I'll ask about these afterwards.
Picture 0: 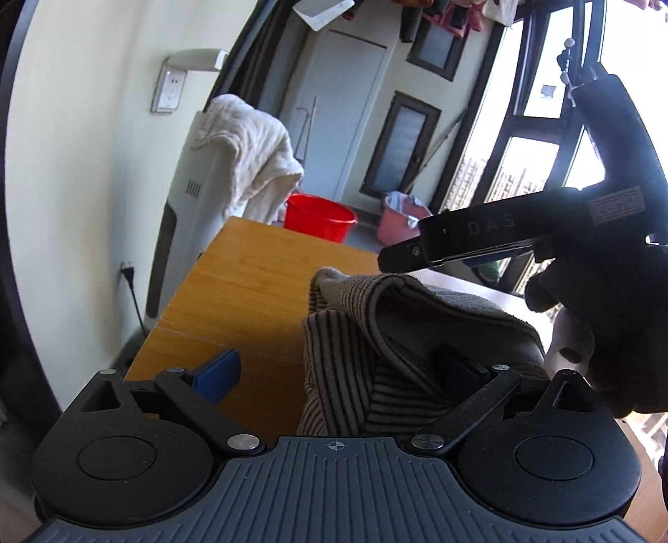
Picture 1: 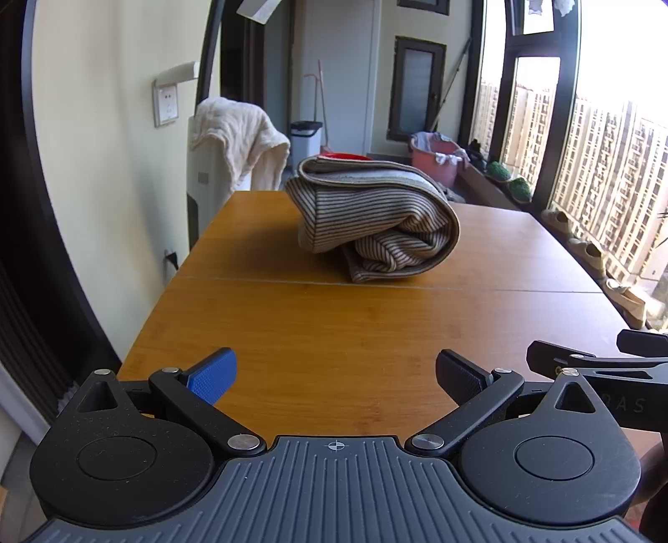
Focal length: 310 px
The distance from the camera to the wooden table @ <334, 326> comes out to 28.2 cm.
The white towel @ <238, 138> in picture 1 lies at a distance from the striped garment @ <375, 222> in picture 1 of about 36.3 cm.
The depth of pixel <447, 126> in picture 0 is 237.5 cm.
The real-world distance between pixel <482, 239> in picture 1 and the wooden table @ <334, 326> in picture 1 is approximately 29.6 cm.
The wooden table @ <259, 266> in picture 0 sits 33.6 cm from the camera.
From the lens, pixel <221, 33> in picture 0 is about 57.9 cm away.
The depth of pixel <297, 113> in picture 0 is 226.2 cm.
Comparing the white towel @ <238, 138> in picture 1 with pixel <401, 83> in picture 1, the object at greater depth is pixel <401, 83> in picture 1.
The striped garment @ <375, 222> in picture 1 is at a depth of 29.5 cm.
